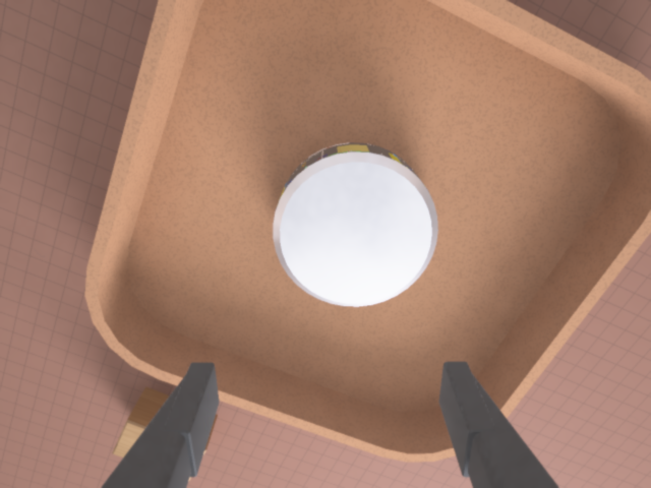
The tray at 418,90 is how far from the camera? 23.4 centimetres
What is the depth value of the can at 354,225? 22.5 centimetres
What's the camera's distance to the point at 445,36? 22.4 centimetres
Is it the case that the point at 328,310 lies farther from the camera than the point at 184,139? yes
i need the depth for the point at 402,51 22.7 centimetres
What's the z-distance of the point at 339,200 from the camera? 22.1 centimetres
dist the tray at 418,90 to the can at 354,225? 7.9 centimetres
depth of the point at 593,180 25.1 centimetres
